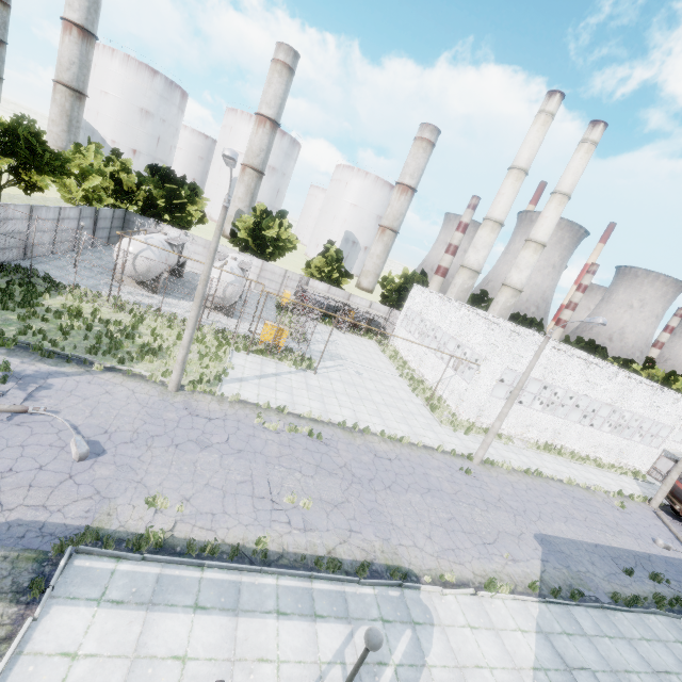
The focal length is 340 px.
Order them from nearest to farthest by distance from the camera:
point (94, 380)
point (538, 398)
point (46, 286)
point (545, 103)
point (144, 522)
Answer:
point (144, 522)
point (94, 380)
point (46, 286)
point (538, 398)
point (545, 103)

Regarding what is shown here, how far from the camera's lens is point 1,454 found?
31.8 ft

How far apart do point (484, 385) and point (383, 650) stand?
20.1 meters

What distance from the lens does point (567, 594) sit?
43.4 ft

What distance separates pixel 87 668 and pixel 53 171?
33265 mm

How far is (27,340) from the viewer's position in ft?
49.4

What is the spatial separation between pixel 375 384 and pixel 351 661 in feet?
63.9

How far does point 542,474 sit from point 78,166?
151 feet

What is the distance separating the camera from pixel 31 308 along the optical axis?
17172 millimetres

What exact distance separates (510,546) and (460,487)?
3.34 metres

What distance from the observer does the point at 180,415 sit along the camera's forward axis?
564 inches

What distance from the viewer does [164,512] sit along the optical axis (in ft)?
32.7

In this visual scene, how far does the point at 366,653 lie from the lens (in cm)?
560

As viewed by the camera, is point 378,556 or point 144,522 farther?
point 378,556

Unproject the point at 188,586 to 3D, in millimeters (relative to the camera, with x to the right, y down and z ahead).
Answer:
(-3752, 6027, 8367)

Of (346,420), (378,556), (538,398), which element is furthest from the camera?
(538,398)

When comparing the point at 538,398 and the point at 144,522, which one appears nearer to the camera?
the point at 144,522

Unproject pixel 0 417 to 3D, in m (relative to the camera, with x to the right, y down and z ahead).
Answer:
(-10.69, 2.39, 10.71)

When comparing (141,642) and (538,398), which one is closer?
(141,642)

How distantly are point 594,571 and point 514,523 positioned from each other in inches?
140

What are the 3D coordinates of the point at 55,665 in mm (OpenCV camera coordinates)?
(-5264, 5992, 6297)

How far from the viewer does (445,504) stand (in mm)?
15633

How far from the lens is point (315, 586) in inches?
379
